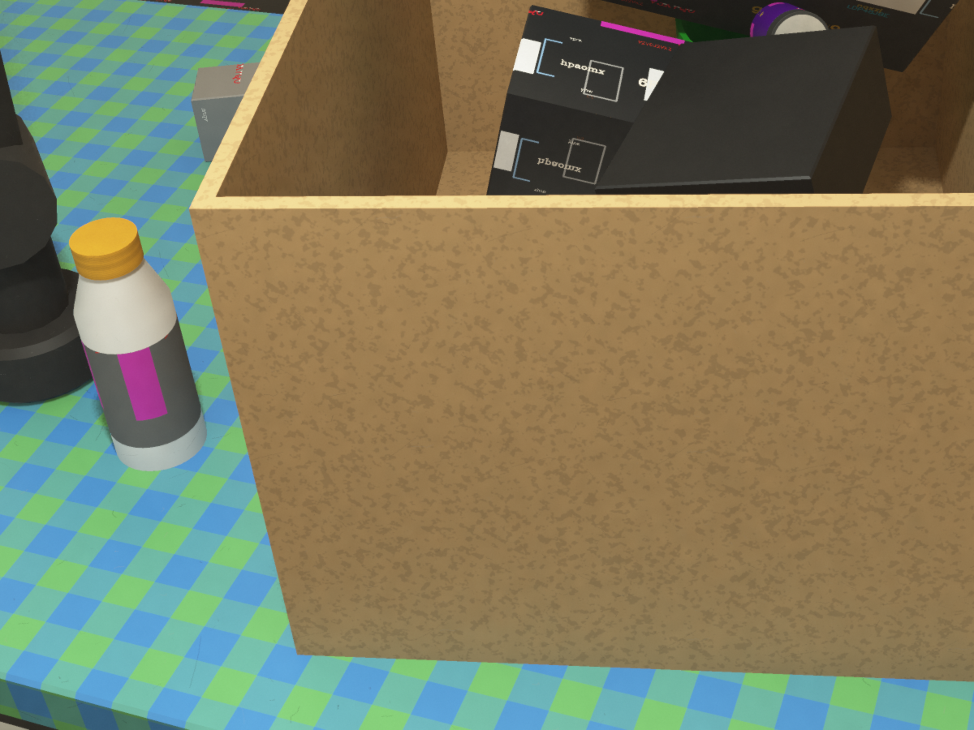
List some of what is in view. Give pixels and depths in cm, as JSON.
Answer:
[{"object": "box", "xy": [760, 118], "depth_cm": 57.4}]

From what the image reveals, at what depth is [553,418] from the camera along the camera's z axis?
1.797ft

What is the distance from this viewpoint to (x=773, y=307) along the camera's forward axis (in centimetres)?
50.6

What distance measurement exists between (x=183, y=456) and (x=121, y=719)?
148mm

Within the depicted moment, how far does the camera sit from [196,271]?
2.866ft

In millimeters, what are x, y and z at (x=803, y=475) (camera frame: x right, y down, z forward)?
(112, 39, 550)

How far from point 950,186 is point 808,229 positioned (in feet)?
1.275

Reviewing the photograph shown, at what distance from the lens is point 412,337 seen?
53.2 centimetres

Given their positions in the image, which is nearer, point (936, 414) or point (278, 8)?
point (936, 414)

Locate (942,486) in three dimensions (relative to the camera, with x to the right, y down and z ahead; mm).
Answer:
(159, 42, 546)

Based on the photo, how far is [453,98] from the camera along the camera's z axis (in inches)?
36.31

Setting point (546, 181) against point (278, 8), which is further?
point (278, 8)

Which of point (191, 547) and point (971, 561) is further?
point (191, 547)

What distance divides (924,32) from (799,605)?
27.6cm

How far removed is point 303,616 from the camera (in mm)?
631

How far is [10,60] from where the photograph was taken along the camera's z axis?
1.099 m

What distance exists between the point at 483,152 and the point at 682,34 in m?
0.214

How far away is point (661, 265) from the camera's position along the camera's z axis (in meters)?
0.501
